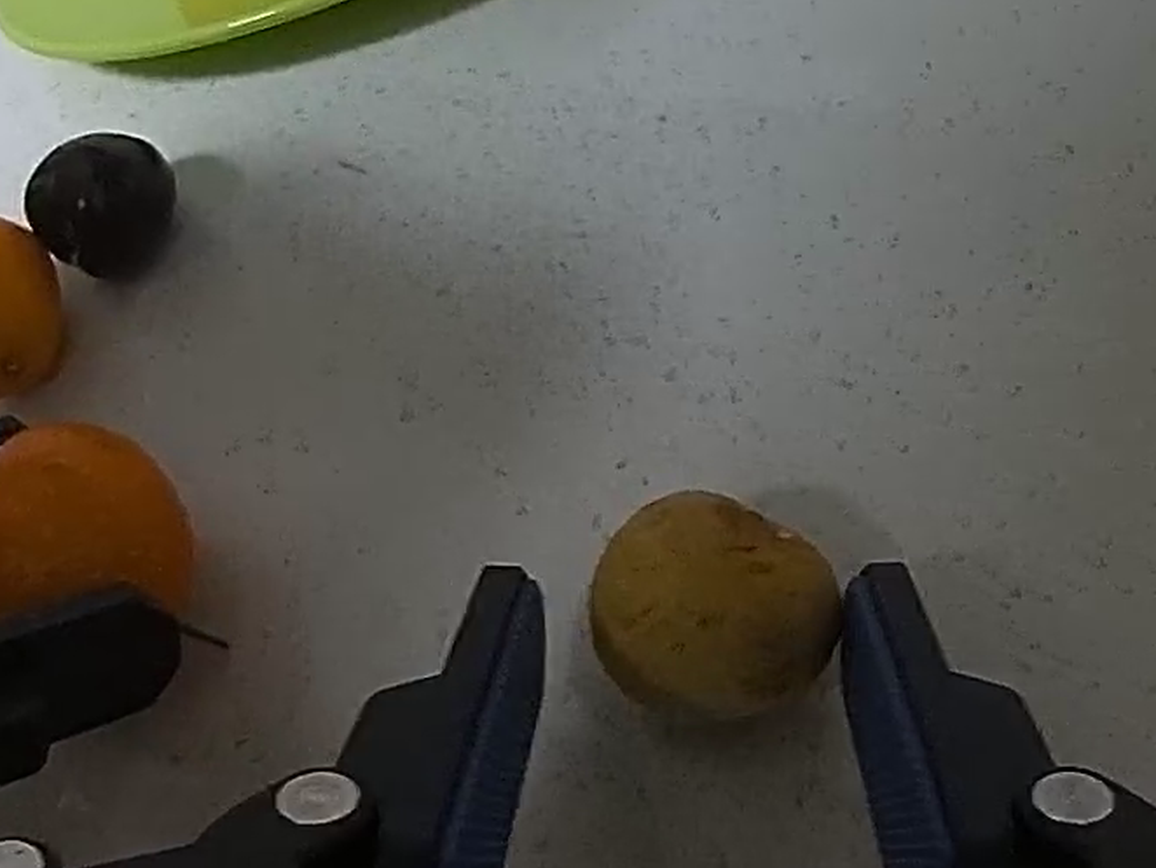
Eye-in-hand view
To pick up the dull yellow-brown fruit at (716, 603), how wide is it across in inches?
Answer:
1.1 inches.
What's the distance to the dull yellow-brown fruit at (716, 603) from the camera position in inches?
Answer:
4.4 inches.
